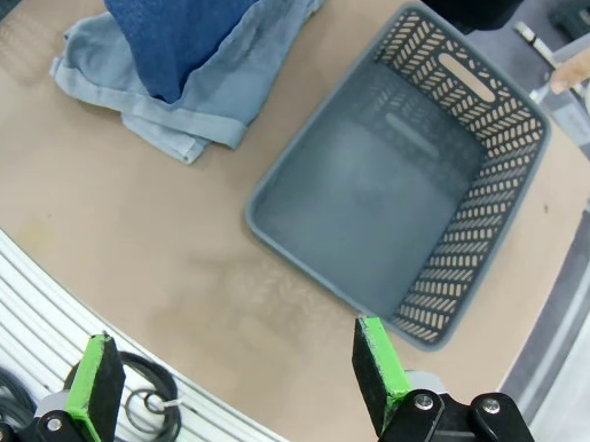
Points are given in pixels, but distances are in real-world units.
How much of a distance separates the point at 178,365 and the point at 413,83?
0.447 metres

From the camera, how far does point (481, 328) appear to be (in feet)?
1.625

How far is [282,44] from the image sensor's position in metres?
0.466

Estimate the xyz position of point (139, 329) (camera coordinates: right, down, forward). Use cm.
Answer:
(-17.3, 11.8, 42.6)

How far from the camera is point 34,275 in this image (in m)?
0.537

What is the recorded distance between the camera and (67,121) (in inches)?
17.18

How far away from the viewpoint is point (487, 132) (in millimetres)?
491

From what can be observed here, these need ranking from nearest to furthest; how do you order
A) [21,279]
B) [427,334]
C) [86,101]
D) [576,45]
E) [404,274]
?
[427,334] < [86,101] < [404,274] < [21,279] < [576,45]

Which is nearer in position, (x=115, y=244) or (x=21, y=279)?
(x=115, y=244)

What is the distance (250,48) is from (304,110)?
9.9 cm

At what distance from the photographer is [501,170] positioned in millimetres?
458

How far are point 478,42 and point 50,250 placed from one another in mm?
1795

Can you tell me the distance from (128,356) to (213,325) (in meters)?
0.195

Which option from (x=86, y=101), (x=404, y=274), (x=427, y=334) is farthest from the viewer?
(x=404, y=274)

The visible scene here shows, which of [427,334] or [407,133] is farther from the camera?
[407,133]

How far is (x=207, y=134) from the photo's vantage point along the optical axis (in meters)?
0.439

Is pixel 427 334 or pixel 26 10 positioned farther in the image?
pixel 26 10

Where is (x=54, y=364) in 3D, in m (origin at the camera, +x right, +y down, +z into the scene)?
(-0.366, 0.213, 0.528)

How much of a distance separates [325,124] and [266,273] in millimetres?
188

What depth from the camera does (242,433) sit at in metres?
0.563

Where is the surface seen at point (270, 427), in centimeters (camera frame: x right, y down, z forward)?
(-3.0, 23.8, 43.8)

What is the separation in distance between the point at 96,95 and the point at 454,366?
0.540 meters

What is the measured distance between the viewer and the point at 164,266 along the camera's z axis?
1.442 ft
